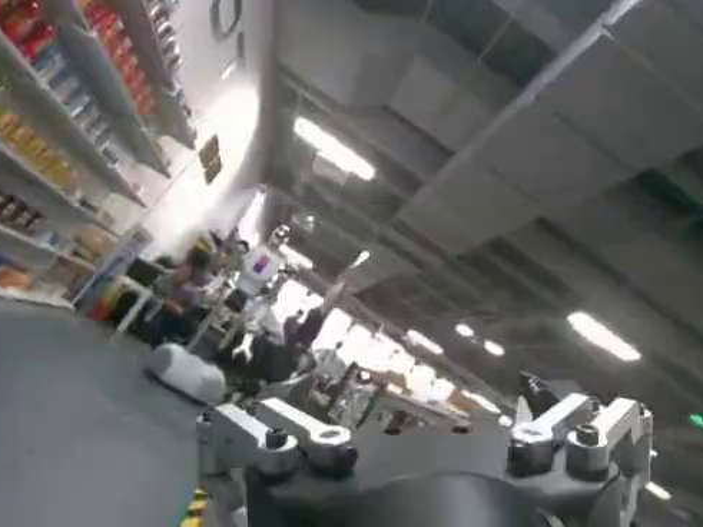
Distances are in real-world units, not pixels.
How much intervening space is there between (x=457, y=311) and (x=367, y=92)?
205.53 inches

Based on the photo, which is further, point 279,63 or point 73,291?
point 279,63

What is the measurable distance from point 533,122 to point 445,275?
5.35 m

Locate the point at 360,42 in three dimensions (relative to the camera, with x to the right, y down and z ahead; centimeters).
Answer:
(10.3, -233.4, 505.3)

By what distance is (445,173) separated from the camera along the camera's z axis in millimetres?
5152

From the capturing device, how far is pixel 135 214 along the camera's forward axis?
182.97 inches

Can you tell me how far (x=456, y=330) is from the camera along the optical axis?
30.501ft

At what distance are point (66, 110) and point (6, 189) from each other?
0.70 metres

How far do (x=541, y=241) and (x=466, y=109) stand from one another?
216.8 centimetres

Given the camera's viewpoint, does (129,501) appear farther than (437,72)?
No

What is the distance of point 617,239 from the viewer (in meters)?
5.04

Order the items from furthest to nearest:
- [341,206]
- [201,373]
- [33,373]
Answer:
[341,206]
[201,373]
[33,373]

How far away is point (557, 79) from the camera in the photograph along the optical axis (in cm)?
308.3

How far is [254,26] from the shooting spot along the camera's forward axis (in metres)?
5.00

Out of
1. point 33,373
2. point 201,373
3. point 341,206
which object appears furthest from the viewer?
point 341,206

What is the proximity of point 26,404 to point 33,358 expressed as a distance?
2.728 feet

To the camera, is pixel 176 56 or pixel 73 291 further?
pixel 73 291

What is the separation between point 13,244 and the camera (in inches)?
122.49

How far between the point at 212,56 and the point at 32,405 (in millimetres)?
3505

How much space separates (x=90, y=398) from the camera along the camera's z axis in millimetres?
2602

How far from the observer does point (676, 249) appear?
462.9 centimetres

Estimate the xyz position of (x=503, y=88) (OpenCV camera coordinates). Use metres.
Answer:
(1.448, -1.665, 4.408)

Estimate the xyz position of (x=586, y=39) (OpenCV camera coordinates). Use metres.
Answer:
(1.474, -1.405, 2.852)
